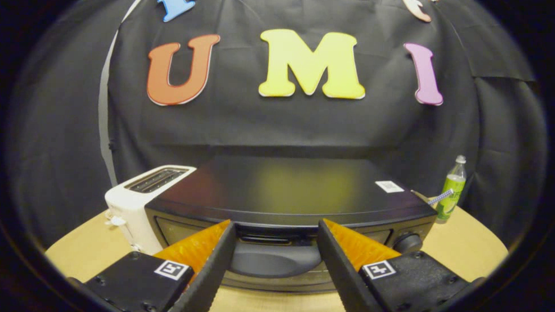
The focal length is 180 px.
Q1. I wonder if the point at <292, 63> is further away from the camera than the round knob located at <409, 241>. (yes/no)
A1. Yes.

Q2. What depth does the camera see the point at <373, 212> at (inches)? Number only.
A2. 6.7

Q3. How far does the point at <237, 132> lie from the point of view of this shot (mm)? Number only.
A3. 583

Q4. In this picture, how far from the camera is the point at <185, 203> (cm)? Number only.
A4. 18.9

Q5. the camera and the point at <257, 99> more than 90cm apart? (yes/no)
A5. No.

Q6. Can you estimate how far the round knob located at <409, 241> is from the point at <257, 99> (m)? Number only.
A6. 0.572

